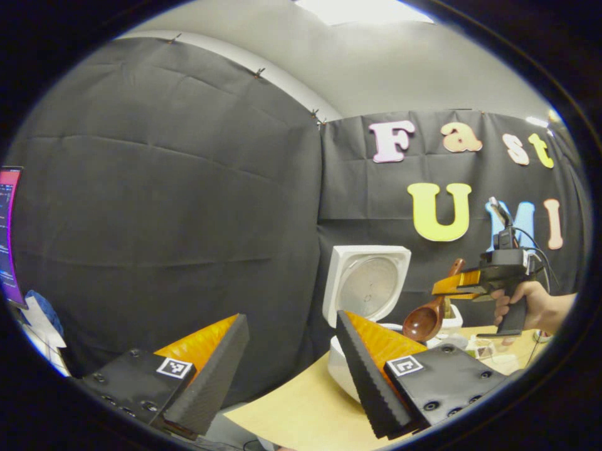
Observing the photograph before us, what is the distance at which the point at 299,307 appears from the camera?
102.2 centimetres

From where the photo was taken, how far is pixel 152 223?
478mm

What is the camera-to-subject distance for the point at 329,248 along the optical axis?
1.13 meters

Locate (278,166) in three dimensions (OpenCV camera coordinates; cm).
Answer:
(-11.3, -34.1, 97.0)

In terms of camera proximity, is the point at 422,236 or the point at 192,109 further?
the point at 422,236

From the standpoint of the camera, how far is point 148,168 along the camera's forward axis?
1.493 ft

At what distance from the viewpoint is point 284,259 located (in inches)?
38.10

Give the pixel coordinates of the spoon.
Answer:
[426,319]

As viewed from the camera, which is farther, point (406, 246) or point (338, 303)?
point (406, 246)

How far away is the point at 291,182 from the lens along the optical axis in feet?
3.43

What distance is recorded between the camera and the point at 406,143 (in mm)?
994

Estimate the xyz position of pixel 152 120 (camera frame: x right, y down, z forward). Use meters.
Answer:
(-0.478, -0.397, 0.431)

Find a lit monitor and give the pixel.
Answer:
(5,232)

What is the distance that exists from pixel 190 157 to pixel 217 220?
0.28 meters

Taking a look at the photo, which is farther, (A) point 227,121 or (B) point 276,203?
(B) point 276,203

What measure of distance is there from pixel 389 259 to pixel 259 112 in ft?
3.15

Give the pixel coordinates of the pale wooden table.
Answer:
[293, 414]

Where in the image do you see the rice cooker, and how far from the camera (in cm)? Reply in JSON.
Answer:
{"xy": [340, 369], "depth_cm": 38.4}

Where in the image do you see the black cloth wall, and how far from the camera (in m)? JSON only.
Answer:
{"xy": [169, 207], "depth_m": 0.524}

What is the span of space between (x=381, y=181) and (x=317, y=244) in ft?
1.84

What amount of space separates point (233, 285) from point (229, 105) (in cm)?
88.5

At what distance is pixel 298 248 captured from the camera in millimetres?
1059
